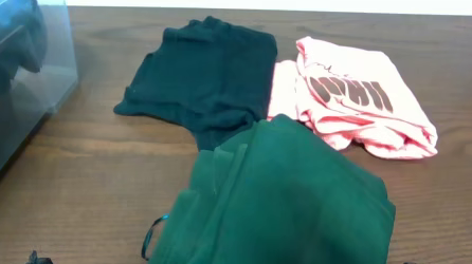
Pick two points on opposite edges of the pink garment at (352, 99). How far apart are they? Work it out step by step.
Real span: about 15.7 cm
Edges: (273, 83), (424, 114)
Apparent span = sqrt((424 - 273)^2 + (114 - 83)^2) = 154 px
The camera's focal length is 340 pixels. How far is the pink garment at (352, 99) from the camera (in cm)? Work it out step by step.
Depth = focal length * real span / apparent span = 340 * 15.7 / 154 = 34.7 cm
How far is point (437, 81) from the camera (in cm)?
42.9
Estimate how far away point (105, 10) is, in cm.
54.1
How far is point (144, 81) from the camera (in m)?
0.374
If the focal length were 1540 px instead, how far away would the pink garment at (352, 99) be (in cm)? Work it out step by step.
Depth = focal length * real span / apparent span = 1540 * 15.7 / 154 = 157.0 cm
